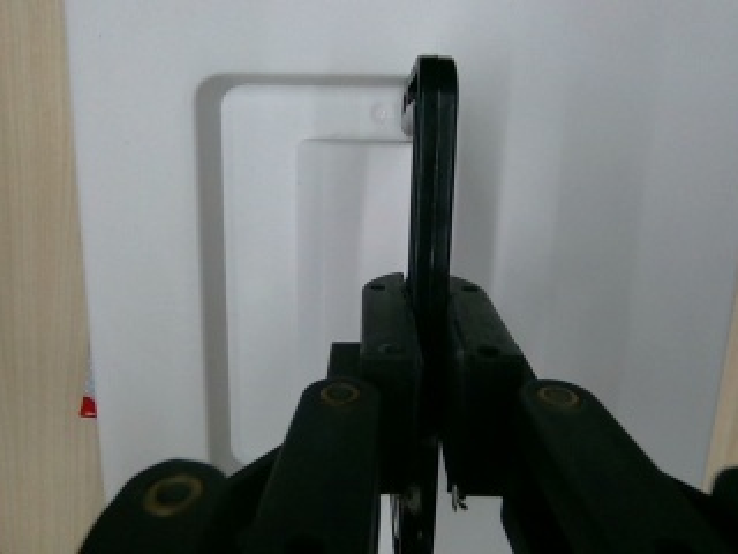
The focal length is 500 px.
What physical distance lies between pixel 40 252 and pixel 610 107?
30.9 cm

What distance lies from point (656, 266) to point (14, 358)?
13.76 inches

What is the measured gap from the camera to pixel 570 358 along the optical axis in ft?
0.574

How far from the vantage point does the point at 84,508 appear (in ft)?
1.070

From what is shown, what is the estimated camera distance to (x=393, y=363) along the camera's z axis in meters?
0.077

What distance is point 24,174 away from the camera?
0.290 meters

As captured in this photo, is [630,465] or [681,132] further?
[681,132]

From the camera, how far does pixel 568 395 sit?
73 mm

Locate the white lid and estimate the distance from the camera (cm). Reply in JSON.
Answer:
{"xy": [593, 231], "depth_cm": 16.7}

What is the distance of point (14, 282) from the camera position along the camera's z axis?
30.0cm

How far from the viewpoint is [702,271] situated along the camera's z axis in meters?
0.167

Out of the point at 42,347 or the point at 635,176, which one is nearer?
the point at 635,176

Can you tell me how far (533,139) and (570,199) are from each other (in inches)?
0.92

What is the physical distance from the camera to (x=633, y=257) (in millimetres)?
168

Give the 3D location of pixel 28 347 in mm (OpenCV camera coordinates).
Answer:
(-210, 43, 307)

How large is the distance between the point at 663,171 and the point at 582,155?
2.7cm

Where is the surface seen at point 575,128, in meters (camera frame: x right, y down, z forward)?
(0.066, -0.048, 0.161)

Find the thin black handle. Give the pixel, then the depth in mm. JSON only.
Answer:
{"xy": [432, 162], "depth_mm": 87}

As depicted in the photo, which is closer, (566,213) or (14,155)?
(566,213)
